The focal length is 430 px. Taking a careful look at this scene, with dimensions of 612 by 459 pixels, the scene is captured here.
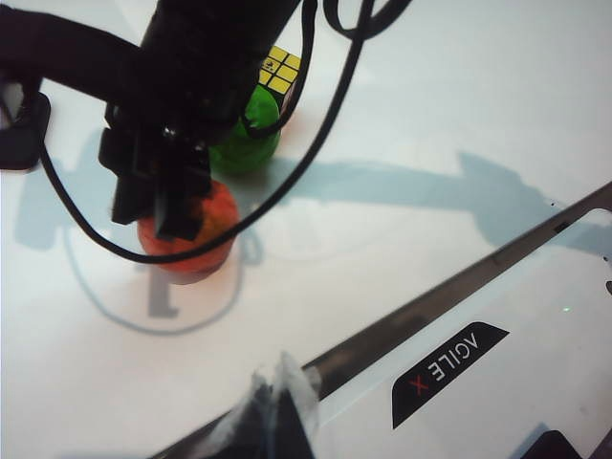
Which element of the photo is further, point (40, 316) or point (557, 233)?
point (557, 233)

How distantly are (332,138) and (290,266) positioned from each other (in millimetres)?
162

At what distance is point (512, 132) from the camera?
0.552 m

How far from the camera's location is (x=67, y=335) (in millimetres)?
302

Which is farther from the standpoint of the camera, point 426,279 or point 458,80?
point 458,80

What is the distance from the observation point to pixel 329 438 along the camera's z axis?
1.042 feet

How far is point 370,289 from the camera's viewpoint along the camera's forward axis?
0.384 m

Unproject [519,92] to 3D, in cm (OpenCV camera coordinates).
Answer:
(28.3, -19.1, 60.2)

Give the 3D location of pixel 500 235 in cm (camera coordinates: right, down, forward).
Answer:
(19.6, 0.5, 45.9)

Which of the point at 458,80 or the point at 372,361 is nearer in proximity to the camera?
the point at 372,361

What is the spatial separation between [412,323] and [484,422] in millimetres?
95

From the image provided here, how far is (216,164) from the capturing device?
1.226 ft

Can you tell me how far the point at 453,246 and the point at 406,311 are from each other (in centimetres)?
9.3

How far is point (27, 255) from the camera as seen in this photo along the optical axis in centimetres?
32.1

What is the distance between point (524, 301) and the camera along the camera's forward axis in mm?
430

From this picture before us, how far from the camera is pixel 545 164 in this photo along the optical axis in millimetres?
538

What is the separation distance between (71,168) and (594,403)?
0.502 meters

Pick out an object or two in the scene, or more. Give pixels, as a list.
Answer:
- fruit (190, 245)
